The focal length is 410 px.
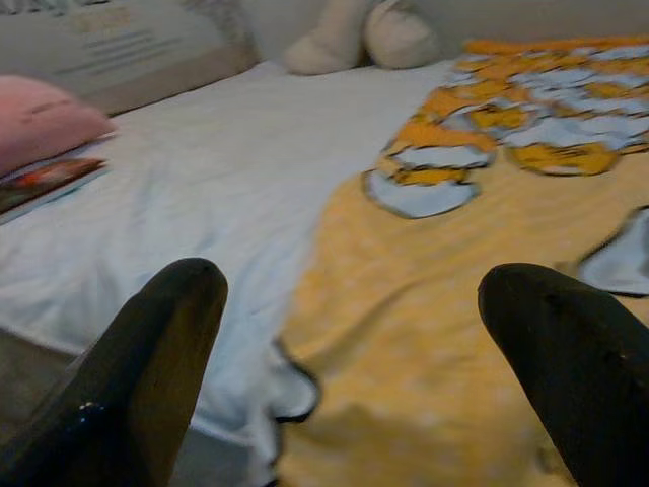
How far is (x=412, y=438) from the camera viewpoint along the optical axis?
10.10 inches

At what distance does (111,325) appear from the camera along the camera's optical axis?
7.0 cm

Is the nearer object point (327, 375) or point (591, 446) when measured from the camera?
point (591, 446)

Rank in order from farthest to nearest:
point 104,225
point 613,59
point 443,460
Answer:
point 613,59
point 104,225
point 443,460

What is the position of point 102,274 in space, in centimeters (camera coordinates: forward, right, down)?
(46.1, -24.9, 3.8)

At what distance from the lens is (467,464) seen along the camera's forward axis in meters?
0.24

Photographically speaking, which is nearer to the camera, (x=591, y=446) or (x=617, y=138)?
(x=591, y=446)

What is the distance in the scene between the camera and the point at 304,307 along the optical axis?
345 millimetres

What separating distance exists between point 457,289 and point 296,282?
0.15 meters

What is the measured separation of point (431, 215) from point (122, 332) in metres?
0.39

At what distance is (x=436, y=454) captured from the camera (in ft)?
0.81

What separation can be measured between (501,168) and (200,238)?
1.240 ft

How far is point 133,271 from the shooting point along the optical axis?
1.485ft

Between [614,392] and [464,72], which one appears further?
[464,72]

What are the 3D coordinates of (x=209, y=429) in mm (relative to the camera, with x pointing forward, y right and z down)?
(338, -95, 156)

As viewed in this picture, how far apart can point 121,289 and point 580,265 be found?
43.5 cm

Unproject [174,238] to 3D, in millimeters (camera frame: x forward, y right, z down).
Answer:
(497, -181, -1)

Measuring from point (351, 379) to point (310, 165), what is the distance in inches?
16.02

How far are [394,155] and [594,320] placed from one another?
1.772 ft

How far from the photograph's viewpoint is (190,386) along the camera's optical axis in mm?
79

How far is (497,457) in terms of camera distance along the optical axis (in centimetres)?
23.5

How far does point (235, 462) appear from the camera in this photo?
33.5 centimetres

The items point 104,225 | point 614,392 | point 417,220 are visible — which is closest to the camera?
point 614,392
